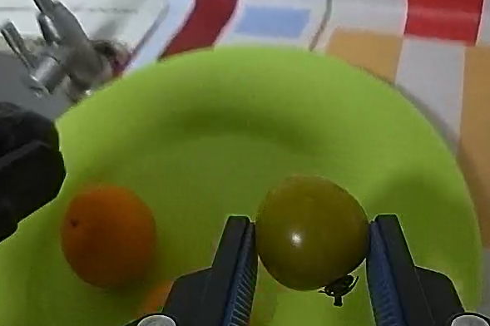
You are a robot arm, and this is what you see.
estimated depth of the green fruit: 0.11 m
depth of the lime-green plate: 0.24 m
